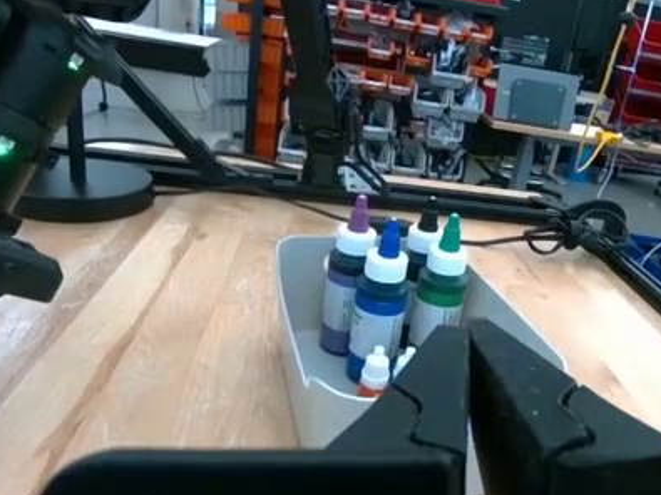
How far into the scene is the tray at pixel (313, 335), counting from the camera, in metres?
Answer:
0.437 metres or so.
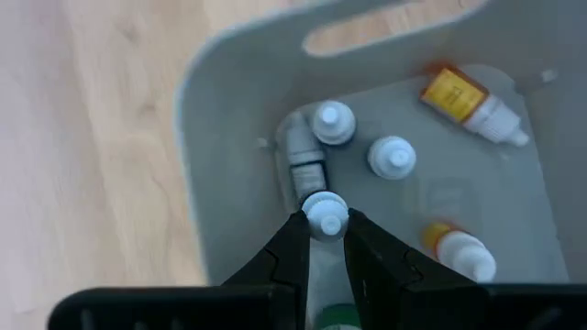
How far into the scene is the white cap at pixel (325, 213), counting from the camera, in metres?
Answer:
0.097 metres or so.
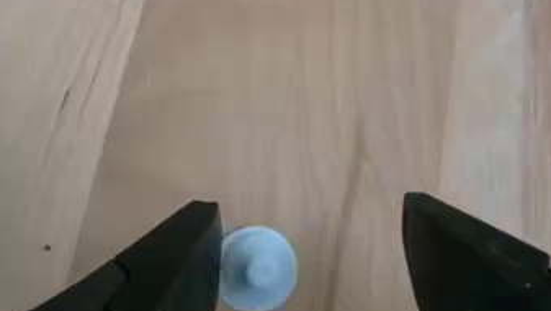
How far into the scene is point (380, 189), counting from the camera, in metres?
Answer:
0.149 metres or so.
